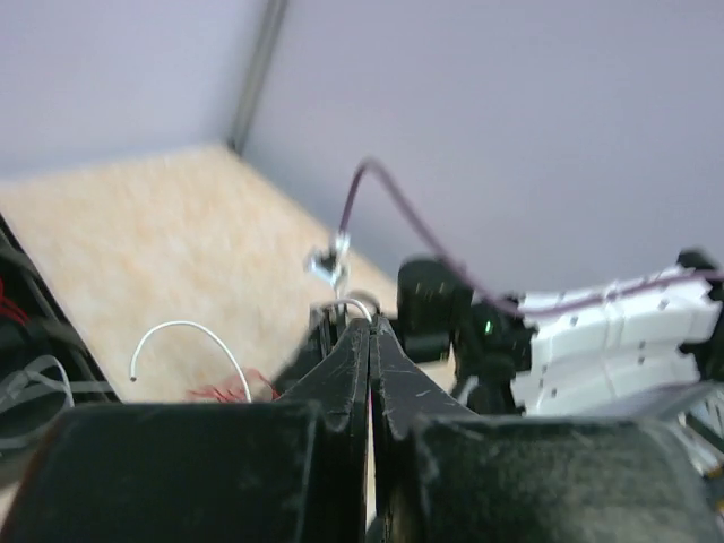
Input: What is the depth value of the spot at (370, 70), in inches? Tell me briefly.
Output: In this image, the depth of the spot at (370, 70) is roughly 32.4 in.
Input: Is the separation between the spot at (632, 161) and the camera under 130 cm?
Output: yes
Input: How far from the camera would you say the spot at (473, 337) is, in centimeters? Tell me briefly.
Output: The spot at (473, 337) sits 44.2 cm from the camera.
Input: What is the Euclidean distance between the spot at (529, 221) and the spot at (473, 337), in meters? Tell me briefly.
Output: The spot at (473, 337) lies at a distance from the spot at (529, 221) of about 0.413 m.
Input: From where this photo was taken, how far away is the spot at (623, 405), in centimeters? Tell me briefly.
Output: Relative to the camera, the spot at (623, 405) sits at a depth of 49.6 cm.
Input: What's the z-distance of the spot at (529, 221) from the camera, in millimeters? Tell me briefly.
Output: Seen from the camera, the spot at (529, 221) lies at a depth of 779 mm.
